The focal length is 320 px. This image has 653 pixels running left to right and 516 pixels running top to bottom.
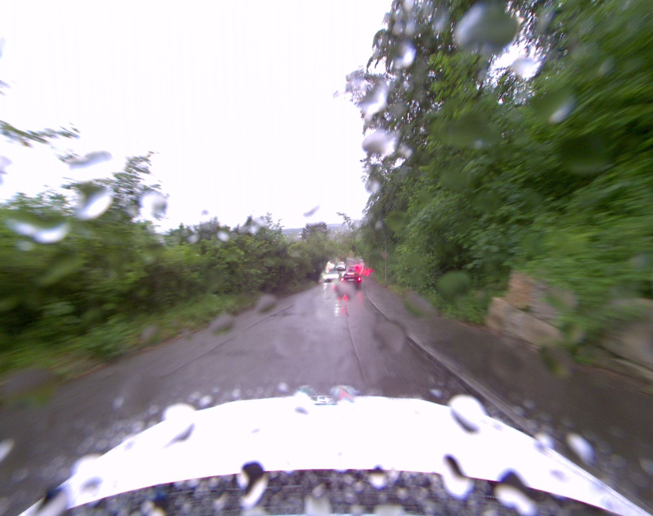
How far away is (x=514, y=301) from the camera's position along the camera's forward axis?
619 cm

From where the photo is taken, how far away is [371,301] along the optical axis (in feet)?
51.9

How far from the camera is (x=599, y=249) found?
4.78 meters

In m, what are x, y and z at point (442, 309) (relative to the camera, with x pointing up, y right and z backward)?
(-1.61, 3.64, -10.08)

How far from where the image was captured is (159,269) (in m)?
8.66

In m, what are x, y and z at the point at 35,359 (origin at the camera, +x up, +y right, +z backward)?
(-1.42, -4.12, -4.37)

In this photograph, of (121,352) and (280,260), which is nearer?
(121,352)

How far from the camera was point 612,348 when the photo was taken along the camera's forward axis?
4.05 meters

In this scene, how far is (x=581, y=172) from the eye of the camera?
7315 mm

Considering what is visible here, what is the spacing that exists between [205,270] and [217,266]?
81 centimetres

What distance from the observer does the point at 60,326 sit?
5.22m

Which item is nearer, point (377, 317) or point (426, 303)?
point (377, 317)

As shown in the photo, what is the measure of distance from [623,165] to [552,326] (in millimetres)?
2735

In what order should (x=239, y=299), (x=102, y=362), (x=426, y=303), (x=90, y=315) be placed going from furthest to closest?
1. (x=239, y=299)
2. (x=426, y=303)
3. (x=90, y=315)
4. (x=102, y=362)

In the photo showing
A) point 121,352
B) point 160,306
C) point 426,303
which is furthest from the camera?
point 426,303

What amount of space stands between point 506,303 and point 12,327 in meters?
8.45

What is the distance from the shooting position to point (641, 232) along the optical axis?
4.32m

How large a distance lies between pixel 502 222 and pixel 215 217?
1484cm

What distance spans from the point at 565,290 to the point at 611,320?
0.79 m

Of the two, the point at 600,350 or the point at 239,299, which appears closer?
the point at 600,350

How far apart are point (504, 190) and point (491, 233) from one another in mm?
1288

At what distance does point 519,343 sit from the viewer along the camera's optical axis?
17.8 ft

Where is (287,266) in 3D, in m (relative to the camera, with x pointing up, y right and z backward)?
(-0.50, -2.36, -19.00)
